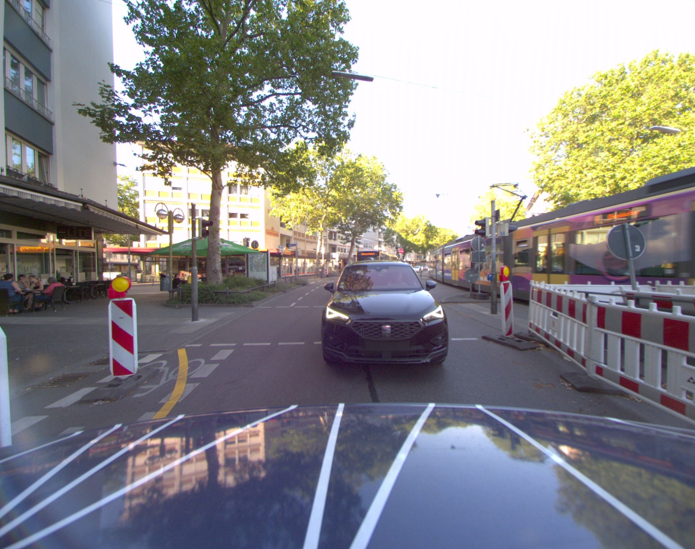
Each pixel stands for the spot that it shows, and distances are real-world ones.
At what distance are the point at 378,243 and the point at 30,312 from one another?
74555 mm

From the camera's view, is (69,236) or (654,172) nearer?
(69,236)

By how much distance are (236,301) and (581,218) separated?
447 inches

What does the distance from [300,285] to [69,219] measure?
41.3 feet

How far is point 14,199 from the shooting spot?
21.4 feet

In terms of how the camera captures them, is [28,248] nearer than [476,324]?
No

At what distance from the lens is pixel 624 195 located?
21.4ft

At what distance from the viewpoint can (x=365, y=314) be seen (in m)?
3.66

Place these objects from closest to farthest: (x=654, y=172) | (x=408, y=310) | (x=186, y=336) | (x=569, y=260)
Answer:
1. (x=408, y=310)
2. (x=186, y=336)
3. (x=569, y=260)
4. (x=654, y=172)

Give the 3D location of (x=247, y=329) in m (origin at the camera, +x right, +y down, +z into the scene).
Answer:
(-2.73, 1.49, 7.26)

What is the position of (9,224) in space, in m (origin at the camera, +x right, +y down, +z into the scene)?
(-12.08, -1.79, 9.22)

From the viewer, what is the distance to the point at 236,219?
101ft

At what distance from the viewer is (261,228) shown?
31.8m

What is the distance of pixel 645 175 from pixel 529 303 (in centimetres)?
2773

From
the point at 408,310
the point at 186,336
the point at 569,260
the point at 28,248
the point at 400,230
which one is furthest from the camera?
the point at 400,230

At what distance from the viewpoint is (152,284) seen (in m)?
25.1

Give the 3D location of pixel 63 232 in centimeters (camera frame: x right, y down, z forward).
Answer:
(-1245, -183, 1136)

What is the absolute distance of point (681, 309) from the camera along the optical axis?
4.73 m

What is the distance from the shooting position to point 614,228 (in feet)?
21.5

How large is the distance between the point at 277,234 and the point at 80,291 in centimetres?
2517

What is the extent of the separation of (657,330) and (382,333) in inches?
101

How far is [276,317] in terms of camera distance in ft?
28.7

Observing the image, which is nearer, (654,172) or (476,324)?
(476,324)
